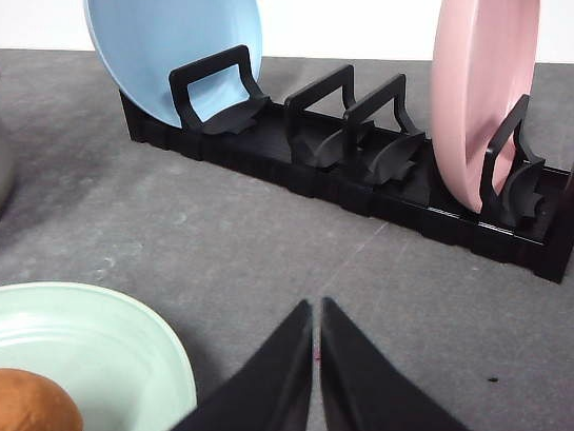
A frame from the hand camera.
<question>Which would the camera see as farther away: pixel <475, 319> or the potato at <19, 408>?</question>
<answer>Pixel <475, 319> is further away.</answer>
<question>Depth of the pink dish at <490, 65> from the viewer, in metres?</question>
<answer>Roughly 0.365m from the viewpoint.</answer>
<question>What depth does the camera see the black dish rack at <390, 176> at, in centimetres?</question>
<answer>I'd estimate 38.2cm.</answer>
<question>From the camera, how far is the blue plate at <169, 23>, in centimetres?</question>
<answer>Roughly 45.9cm.</answer>
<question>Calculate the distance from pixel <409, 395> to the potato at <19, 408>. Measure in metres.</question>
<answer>That's roughly 0.161m.</answer>
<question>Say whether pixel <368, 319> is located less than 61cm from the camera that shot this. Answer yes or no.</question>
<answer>yes</answer>
